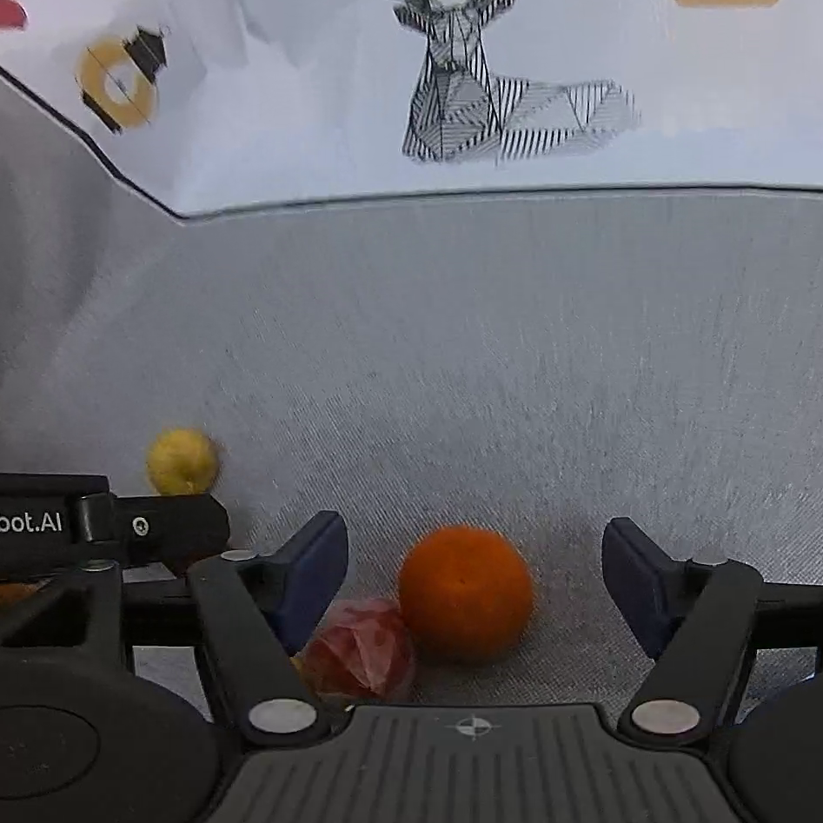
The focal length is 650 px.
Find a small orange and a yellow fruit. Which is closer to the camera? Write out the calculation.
Small orange: pixel (464, 583), depth: about 16.4 cm
Yellow fruit: pixel (184, 466), depth: about 21.8 cm
Depths: 16.4 < 21.8
Closer: small orange
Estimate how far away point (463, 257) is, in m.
0.277
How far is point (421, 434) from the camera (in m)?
0.226
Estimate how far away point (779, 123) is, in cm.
27.8
